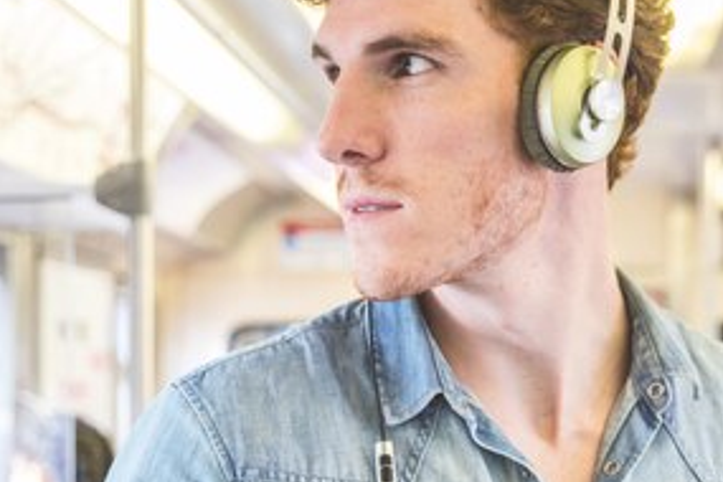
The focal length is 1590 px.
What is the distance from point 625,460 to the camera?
1821mm

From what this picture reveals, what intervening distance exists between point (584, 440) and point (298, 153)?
5.73 meters

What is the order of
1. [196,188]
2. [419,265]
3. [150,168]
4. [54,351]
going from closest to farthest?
[419,265] < [150,168] < [54,351] < [196,188]

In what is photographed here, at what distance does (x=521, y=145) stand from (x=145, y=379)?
167 cm

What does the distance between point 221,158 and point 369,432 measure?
6.74 metres

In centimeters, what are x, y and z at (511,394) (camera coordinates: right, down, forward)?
(17, 18, 186)

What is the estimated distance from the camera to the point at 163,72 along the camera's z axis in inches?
200

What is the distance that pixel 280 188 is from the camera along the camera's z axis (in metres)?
9.68

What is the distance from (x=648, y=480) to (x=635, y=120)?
0.46 meters

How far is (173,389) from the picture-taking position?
177cm

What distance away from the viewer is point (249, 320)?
396 inches

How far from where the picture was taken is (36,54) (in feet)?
17.6

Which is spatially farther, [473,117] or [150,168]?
[150,168]

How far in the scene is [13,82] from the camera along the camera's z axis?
5.26 m

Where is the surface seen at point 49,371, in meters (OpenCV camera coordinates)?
(-1.07, 0.45, 5.61)

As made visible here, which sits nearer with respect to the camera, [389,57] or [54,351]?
[389,57]

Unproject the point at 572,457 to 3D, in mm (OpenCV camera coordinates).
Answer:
(245, 252, 1858)

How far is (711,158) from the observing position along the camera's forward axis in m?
7.57

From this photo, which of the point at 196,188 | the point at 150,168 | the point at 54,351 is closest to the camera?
the point at 150,168

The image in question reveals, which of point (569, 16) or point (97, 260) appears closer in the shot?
point (569, 16)

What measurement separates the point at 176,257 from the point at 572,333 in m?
8.05

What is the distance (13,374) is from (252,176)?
14.6 feet

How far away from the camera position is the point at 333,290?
10007mm
